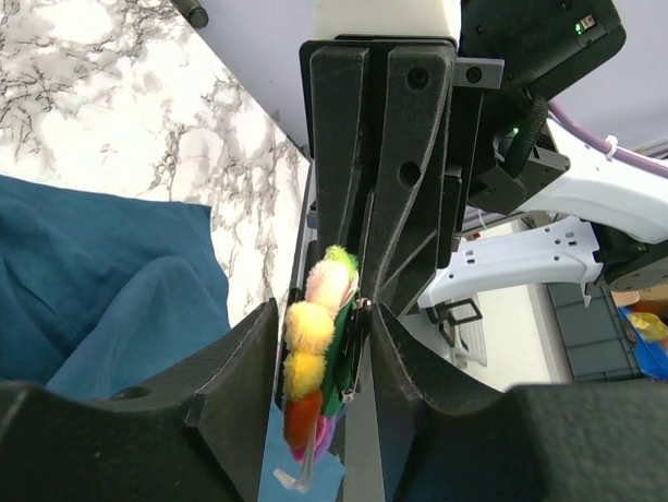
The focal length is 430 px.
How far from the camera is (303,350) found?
0.119 m

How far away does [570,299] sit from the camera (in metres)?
2.293

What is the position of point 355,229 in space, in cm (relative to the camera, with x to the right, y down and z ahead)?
(0.8, -0.8, 16.6)

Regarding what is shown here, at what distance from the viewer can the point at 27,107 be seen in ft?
1.066

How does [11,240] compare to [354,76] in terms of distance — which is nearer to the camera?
[354,76]

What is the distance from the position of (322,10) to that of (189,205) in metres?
0.297

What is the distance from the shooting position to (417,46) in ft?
0.504

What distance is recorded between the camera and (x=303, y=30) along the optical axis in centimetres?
57.5

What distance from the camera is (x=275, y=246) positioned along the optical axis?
0.541 meters

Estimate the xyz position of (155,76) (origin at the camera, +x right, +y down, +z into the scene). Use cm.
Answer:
(-18.7, -18.2, 45.0)

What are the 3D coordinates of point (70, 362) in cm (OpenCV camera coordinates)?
(-12.9, 5.5, 20.9)

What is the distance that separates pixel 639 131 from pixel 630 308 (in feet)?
6.317

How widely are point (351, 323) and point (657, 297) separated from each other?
2.585 metres

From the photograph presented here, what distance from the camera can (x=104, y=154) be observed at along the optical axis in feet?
1.207

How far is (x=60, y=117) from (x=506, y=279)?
442 millimetres

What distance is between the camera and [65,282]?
11.77 inches

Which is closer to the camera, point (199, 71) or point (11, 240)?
point (11, 240)

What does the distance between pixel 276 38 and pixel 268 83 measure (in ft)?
0.227

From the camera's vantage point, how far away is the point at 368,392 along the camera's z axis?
0.620 meters

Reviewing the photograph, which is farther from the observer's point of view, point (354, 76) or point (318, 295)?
point (354, 76)

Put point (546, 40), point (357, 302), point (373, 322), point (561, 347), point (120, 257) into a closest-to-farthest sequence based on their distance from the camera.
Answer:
point (373, 322) → point (357, 302) → point (546, 40) → point (120, 257) → point (561, 347)

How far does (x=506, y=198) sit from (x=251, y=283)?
0.975 feet

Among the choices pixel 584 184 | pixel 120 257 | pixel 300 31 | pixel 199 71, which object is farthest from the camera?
pixel 300 31
